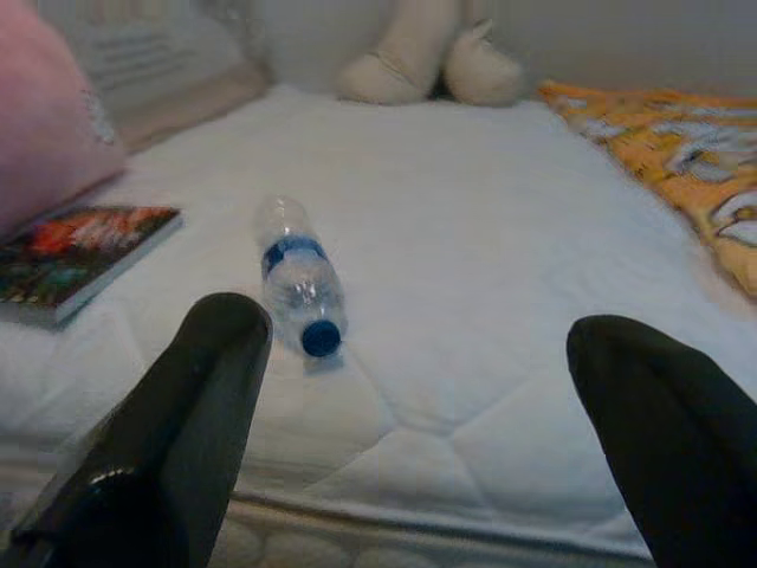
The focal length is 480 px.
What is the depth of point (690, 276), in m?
0.468
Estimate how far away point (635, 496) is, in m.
0.080
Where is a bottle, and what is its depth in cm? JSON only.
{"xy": [296, 273], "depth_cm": 38.9}
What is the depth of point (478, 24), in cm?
116.0
